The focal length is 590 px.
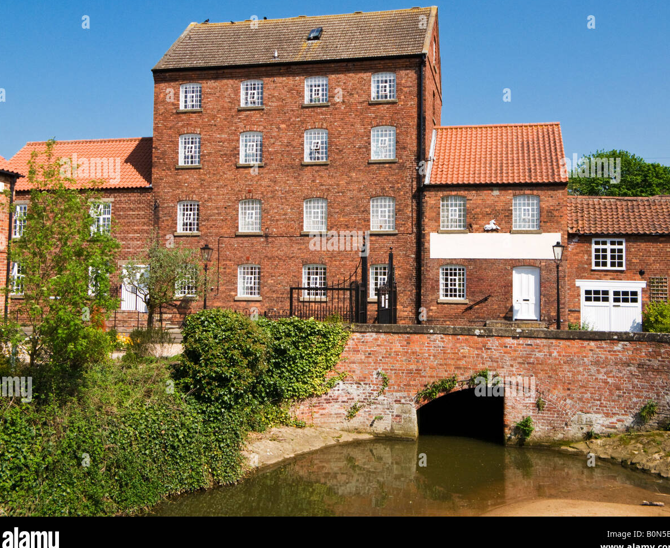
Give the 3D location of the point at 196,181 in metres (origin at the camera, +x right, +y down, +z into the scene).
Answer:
(-5.78, -3.89, 24.58)

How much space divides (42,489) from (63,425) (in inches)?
55.5

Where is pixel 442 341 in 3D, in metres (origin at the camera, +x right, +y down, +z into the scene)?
(3.19, 2.00, 17.37)

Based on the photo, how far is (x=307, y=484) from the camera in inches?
557

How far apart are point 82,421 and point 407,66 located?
17.7 meters

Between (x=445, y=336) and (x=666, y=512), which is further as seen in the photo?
(x=445, y=336)

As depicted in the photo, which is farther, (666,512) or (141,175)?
(141,175)

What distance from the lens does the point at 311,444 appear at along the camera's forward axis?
16.5 metres

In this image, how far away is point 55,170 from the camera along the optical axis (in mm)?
12889

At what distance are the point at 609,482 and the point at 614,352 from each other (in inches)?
150

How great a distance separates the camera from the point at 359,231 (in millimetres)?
23243

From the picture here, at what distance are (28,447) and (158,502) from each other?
2.89m

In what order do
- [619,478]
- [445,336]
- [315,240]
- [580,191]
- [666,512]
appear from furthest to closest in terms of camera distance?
[580,191] > [315,240] > [445,336] > [619,478] > [666,512]

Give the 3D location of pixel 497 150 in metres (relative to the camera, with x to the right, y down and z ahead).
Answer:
(6.58, -5.00, 23.70)

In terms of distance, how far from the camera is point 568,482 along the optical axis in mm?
14178

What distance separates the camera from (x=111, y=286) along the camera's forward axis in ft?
81.9

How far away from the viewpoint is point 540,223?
21.7 meters

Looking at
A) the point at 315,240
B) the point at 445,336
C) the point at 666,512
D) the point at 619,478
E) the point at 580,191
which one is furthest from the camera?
the point at 580,191

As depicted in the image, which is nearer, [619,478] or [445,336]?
[619,478]

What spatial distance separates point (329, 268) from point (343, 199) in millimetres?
2807

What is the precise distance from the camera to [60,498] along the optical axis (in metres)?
11.2

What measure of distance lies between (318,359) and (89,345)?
22.4 feet

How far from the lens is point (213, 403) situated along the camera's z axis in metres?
15.0
